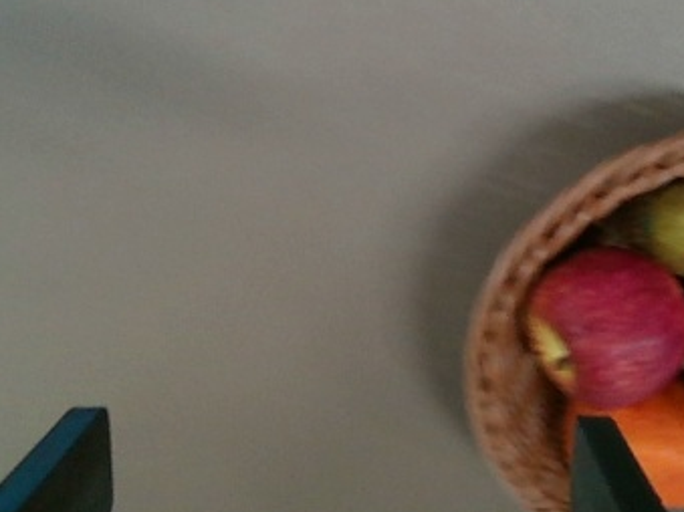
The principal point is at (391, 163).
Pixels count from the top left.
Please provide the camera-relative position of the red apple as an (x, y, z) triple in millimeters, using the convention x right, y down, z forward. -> (93, 68, 336)
